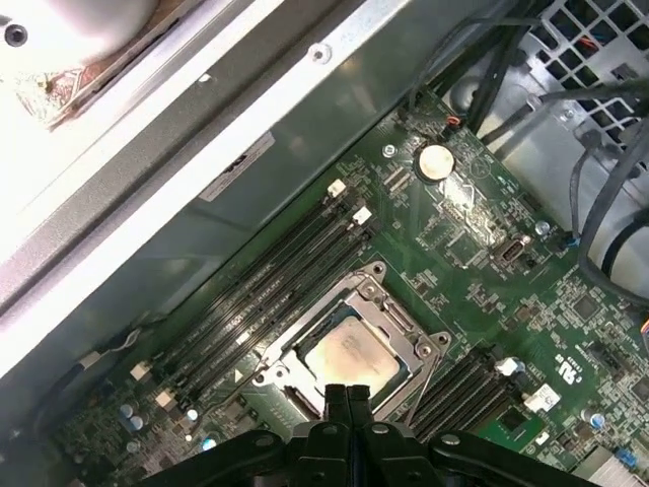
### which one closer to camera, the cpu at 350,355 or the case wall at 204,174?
the case wall

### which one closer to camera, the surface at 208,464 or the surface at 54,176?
the surface at 208,464

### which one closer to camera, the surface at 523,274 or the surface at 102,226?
the surface at 102,226

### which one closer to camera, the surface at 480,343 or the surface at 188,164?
the surface at 188,164

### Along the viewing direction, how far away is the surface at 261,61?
8.7 centimetres

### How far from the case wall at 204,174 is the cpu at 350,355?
16.3 centimetres

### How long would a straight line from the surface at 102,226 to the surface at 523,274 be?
22.3 centimetres

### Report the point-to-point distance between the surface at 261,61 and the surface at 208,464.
9.3 centimetres

